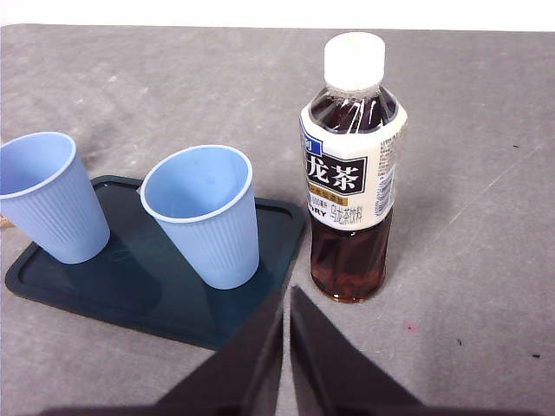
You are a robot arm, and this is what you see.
<question>camera to pixel 479,15 distance pls</question>
<answer>About 596 mm from the camera.</answer>
<question>Length of the straight line joining pixel 96,361 and the dark bottle located at 352,173?</question>
<answer>Somewhere around 256 mm.</answer>
<question>checking depth order, pixel 123,178 or pixel 174,240 nearer the camera?</question>
<answer>Pixel 174,240, by the look of it.</answer>
